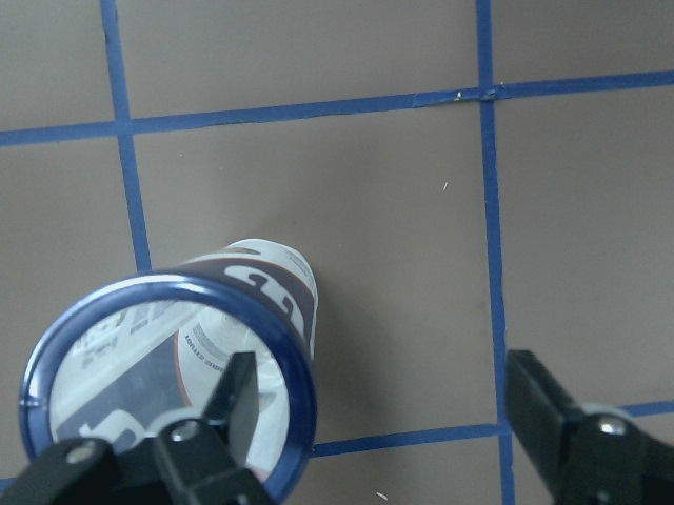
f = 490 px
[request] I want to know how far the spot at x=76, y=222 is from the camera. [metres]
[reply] Approx. 0.327 metres
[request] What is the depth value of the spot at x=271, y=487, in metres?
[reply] Approx. 0.136 metres
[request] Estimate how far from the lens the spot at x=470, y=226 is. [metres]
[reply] Approx. 0.340 metres
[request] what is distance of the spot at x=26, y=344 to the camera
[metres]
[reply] Approx. 0.332 metres
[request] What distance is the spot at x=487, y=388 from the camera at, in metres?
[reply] Approx. 0.351 metres
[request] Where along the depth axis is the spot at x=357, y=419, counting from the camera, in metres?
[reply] Approx. 0.348 metres
